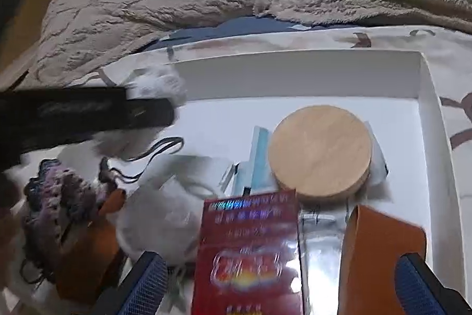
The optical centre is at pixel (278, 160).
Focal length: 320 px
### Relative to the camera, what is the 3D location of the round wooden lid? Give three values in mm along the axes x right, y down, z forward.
(25, -13, 204)

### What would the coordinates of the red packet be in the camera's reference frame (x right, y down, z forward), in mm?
(-16, 62, 139)

